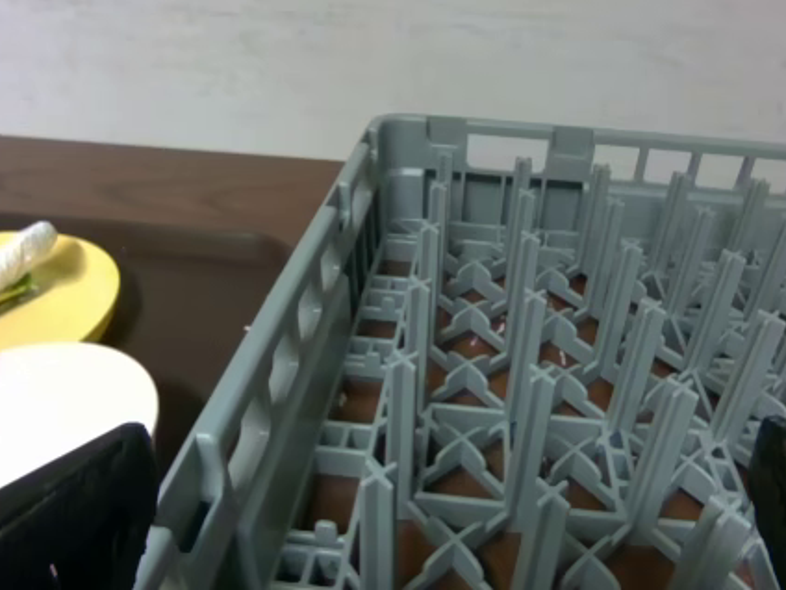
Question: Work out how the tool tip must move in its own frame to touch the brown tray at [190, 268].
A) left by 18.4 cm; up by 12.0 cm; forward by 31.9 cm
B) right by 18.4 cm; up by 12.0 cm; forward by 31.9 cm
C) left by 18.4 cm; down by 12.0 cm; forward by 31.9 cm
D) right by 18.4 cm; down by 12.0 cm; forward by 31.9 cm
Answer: C) left by 18.4 cm; down by 12.0 cm; forward by 31.9 cm

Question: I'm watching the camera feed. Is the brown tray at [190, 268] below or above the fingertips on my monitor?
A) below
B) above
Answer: B) above

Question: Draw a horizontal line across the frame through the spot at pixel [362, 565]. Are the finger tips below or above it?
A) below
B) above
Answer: B) above

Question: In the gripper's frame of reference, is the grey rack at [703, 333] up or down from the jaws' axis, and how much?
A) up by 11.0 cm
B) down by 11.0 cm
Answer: B) down by 11.0 cm

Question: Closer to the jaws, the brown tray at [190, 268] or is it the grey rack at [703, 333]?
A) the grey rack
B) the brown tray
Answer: A) the grey rack

